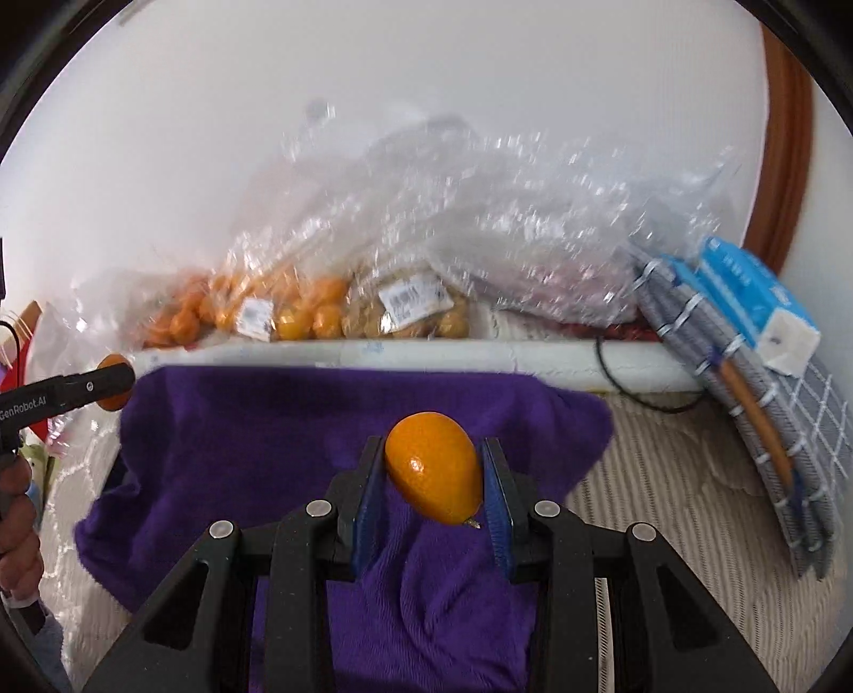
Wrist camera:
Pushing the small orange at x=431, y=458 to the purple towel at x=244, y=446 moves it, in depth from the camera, farther
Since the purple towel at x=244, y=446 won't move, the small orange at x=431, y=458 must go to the left in the image to meet it.
